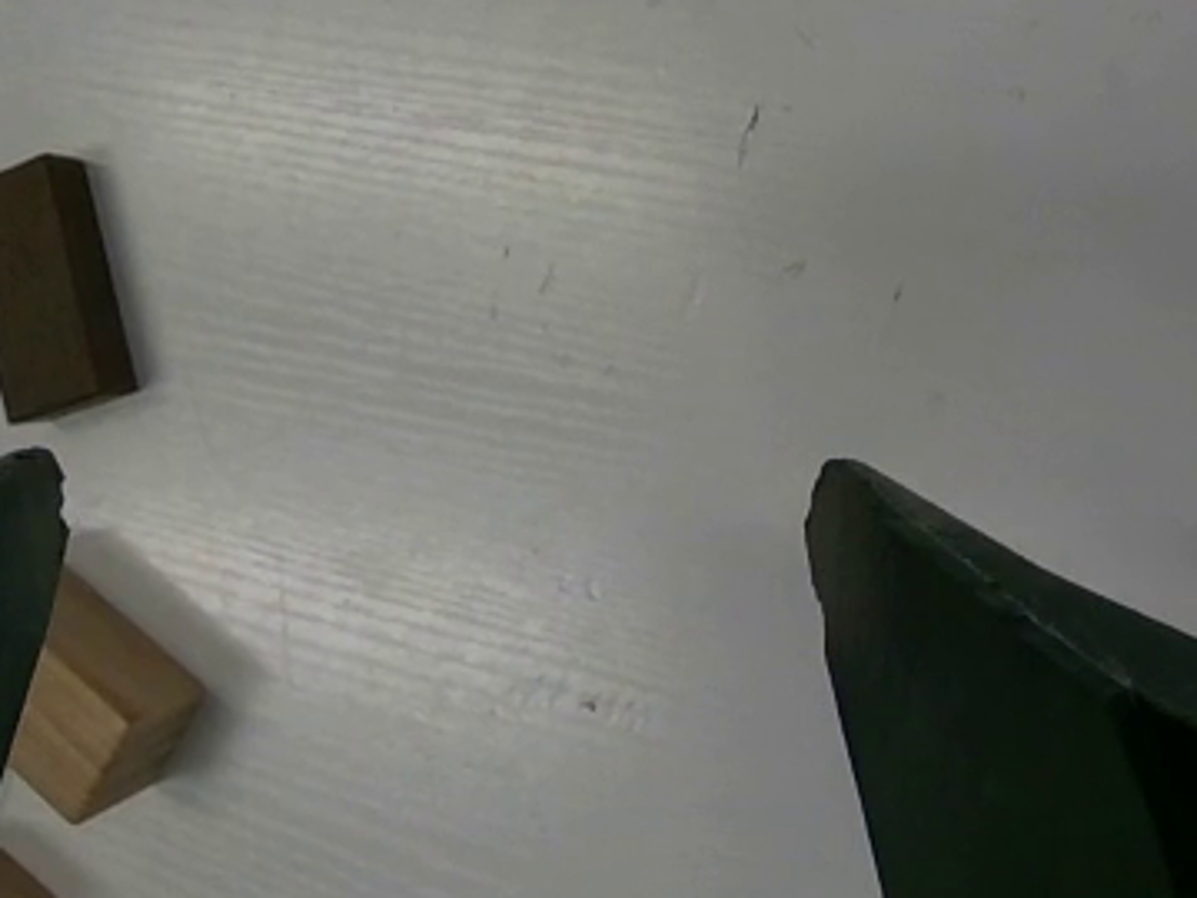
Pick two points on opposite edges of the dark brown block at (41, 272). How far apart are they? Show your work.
Real size ≈ 6.0 cm
Opposite edges: (16, 166), (75, 409)
Apparent size = √((75 − 16)² + (409 − 166)²) = 250 px
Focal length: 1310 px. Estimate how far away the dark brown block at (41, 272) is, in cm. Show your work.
Distance from the camera = focal length × real size ÷ apparent size = 1310 × 6.0 ÷ 250 = 31.4 cm
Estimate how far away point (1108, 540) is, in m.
0.237
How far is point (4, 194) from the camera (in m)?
0.312
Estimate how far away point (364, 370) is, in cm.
29.3
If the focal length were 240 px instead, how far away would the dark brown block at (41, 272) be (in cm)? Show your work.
Distance from the camera = focal length × real size ÷ apparent size = 240 × 6.0 ÷ 250 = 5.8 cm
